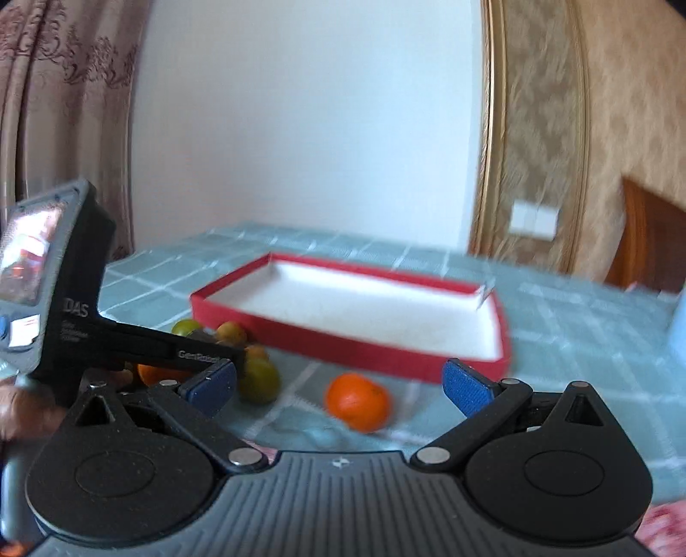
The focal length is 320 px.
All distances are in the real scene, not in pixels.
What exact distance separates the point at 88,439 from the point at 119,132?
1.306 metres

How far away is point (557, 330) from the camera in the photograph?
0.375 meters

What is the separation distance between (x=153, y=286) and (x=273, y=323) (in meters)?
0.251

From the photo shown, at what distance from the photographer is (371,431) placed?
197mm

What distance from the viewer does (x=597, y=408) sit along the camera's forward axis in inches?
2.45

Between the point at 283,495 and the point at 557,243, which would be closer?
the point at 283,495

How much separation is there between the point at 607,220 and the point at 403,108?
2.825ft

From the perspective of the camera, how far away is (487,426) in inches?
2.55

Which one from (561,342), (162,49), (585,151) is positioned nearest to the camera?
(561,342)

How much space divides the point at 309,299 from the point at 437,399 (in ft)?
0.712

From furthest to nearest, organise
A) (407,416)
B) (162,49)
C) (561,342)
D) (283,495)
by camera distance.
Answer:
1. (162,49)
2. (561,342)
3. (407,416)
4. (283,495)

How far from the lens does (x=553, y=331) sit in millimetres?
374

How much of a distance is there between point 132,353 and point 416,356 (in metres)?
0.208

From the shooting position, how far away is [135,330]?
5.47 inches

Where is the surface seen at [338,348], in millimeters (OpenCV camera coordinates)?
(-1, 53, 275)

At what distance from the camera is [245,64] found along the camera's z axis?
0.859 m

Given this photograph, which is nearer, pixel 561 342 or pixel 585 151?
pixel 561 342

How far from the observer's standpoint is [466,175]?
92.9 cm

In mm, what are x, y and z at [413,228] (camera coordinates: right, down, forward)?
(238, -187, 1004)

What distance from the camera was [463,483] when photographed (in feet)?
0.157

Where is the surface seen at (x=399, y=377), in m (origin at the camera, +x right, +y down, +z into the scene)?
(0.052, 0.080, 0.270)

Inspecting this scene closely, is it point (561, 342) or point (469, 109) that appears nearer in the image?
point (561, 342)

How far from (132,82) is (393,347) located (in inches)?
52.41
